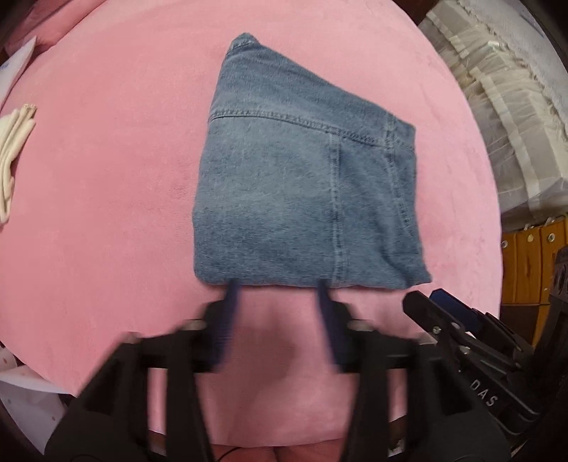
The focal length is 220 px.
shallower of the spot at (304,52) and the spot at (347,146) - The spot at (347,146)
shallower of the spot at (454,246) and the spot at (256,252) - The spot at (256,252)
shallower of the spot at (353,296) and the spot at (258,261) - The spot at (258,261)
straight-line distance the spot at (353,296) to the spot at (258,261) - 12.5 centimeters
